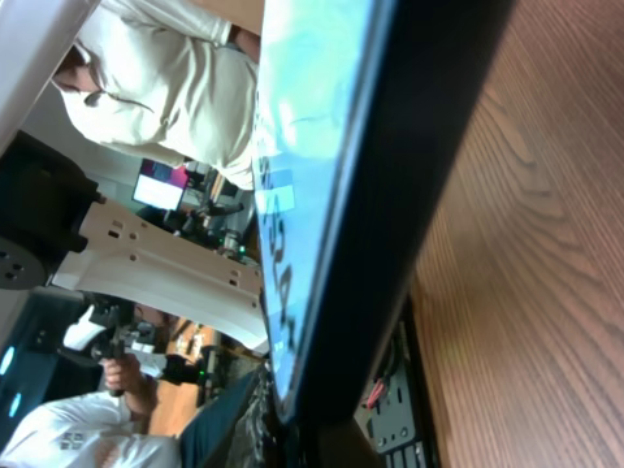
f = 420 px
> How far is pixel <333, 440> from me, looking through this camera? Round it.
Estimated at 6 cm.
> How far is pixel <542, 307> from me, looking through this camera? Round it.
Estimated at 33 cm.
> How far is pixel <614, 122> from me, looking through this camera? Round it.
Estimated at 32 cm.
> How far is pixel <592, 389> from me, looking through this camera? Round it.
Estimated at 28 cm.
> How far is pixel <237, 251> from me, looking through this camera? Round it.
Estimated at 190 cm.
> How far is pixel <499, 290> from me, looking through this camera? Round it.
Estimated at 38 cm.
